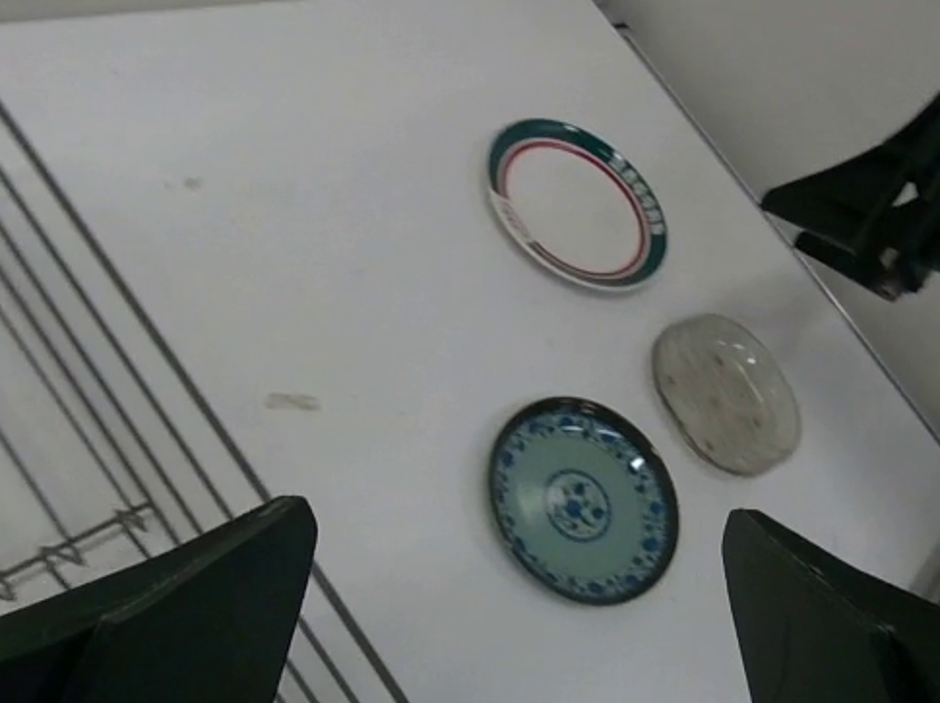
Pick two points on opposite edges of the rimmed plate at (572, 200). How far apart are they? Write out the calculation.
Physical size ≈ 17.7 cm
Edge pixels: (502, 131), (649, 277)
Apparent size = sqrt((649 - 502)^2 + (277 - 131)^2) = 207 px
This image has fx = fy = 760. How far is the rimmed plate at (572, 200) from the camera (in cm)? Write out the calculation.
Depth = focal length * physical size / apparent size = 760 * 17.7 / 207 = 65.0 cm
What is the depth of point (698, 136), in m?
0.80
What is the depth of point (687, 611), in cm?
54.0
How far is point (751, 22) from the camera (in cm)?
79.3
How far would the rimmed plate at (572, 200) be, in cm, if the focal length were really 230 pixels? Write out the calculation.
Depth = focal length * physical size / apparent size = 230 * 17.7 / 207 = 19.7 cm
